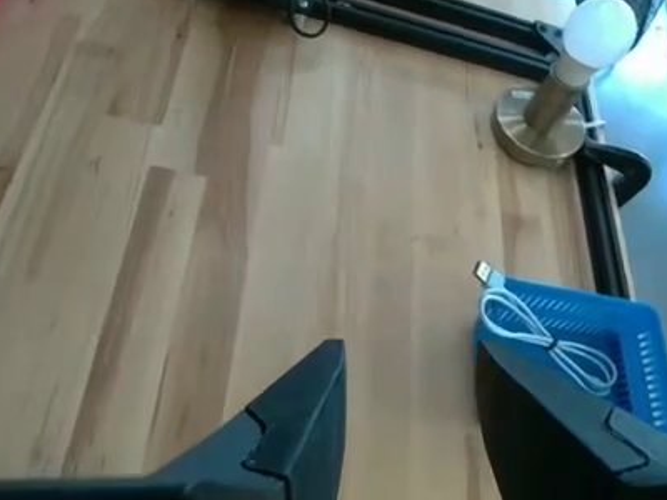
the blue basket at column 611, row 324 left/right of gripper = right
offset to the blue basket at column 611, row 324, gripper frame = right 0.195 m / down 0.150 m / forward 0.315 m
